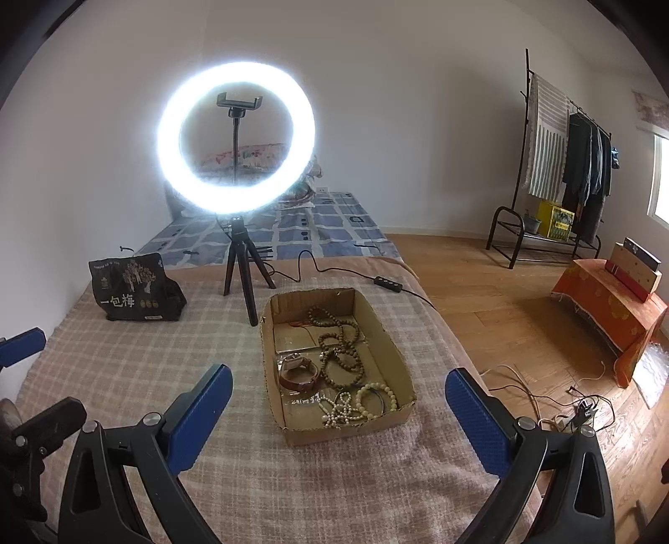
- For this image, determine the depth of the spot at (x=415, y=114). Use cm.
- 139 centimetres or so.
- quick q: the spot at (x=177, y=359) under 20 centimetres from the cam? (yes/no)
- no
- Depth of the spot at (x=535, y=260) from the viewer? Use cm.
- The spot at (x=535, y=260) sits about 164 centimetres away.
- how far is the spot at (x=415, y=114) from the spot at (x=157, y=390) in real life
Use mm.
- 1912 millimetres
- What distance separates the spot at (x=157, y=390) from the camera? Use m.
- The depth is 0.31 metres.
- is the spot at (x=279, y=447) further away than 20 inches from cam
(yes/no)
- no
